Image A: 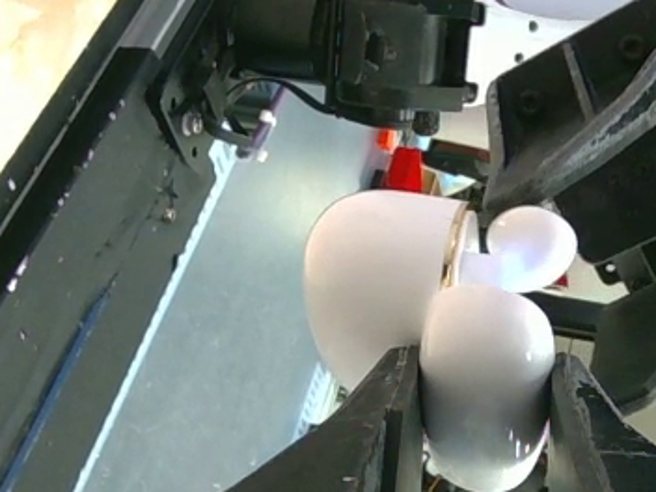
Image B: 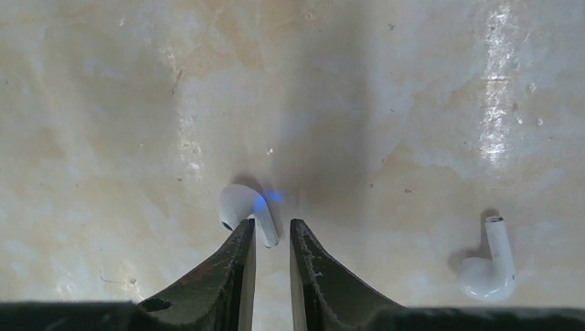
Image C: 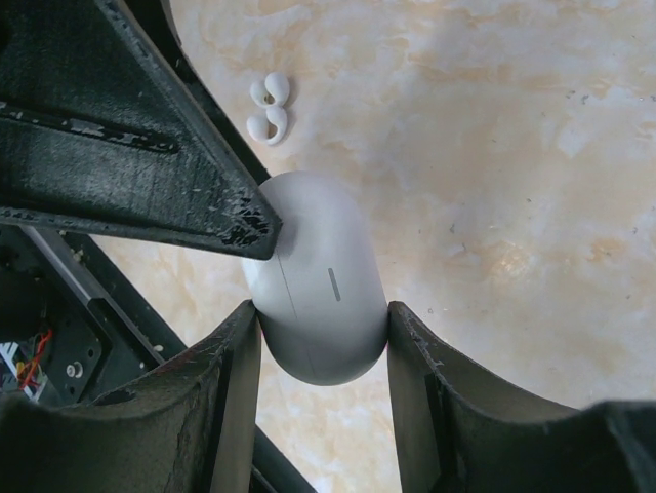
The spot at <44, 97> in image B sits 0.16 metres from the camera.
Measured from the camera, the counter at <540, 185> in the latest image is 0.22 metres away.
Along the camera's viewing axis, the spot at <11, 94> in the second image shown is 0.16 metres out.
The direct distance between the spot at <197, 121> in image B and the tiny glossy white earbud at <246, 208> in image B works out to 0.04 metres.
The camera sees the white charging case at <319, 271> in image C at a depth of 0.12 metres.
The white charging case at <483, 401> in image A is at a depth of 0.12 metres.
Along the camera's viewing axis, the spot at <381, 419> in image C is 0.25 metres out.
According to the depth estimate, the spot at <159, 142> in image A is 0.47 metres from the camera.
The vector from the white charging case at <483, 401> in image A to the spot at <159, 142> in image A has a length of 0.38 metres.
